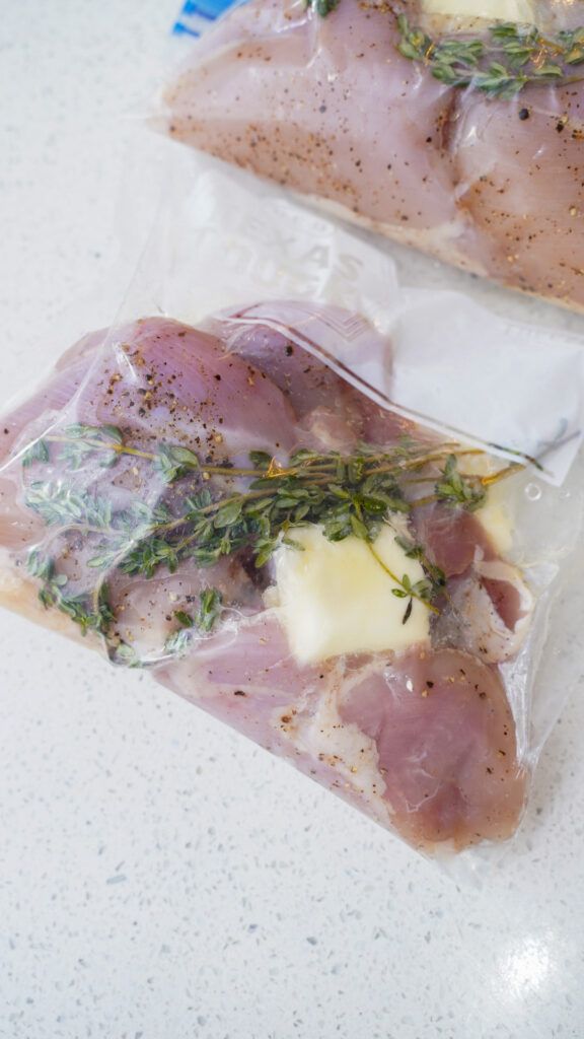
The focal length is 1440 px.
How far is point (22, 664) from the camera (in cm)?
45.0
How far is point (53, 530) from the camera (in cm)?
37.4
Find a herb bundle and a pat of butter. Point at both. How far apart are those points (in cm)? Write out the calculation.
Herb bundle: at (220, 515), depth ≈ 36.2 cm
Pat of butter: at (346, 596), depth ≈ 36.3 cm
Gap across the image ≈ 3.7 cm
Depth gap = 36.3 − 36.2 = 0.1 cm
Distance = √(gap across the image² + depth gap²) = √(3.7² + 0.1²) = 3.7 cm
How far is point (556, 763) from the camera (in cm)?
42.4
